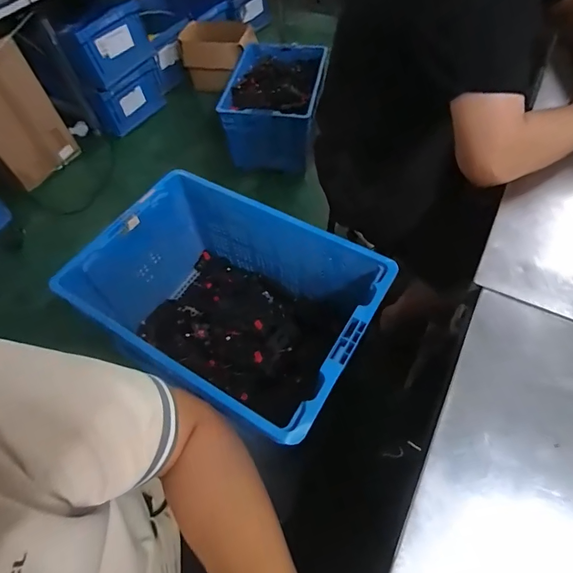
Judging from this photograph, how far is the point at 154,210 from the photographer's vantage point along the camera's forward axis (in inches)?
35.32

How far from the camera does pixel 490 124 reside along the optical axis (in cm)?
50.8

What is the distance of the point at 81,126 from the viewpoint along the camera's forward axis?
6.755 feet

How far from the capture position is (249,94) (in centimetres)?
165.9

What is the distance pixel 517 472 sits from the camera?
365mm

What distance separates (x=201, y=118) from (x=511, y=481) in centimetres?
227.0

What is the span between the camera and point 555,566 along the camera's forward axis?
0.324m

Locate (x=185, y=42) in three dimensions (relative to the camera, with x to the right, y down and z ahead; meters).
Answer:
(-0.556, -1.341, 2.036)

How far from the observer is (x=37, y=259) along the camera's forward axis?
1.784m

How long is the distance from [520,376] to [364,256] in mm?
388

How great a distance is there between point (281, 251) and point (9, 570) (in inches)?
30.01

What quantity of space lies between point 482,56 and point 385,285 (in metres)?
0.465

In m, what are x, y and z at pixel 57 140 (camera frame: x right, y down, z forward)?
(-1.193, -0.764, 1.937)

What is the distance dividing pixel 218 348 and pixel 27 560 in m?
0.639

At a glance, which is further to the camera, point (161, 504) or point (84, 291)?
point (84, 291)

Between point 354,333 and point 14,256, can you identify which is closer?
point 354,333

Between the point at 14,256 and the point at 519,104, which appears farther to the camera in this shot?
the point at 14,256

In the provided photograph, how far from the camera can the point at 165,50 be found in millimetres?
2039

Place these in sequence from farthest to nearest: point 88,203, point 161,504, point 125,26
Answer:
1. point 88,203
2. point 125,26
3. point 161,504

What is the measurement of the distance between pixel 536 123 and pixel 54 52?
2.039 m

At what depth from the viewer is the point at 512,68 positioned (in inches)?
27.49

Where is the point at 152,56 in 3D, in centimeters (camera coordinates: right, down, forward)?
(-68.3, -116.9, 188.9)

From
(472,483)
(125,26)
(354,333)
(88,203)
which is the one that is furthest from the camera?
(88,203)
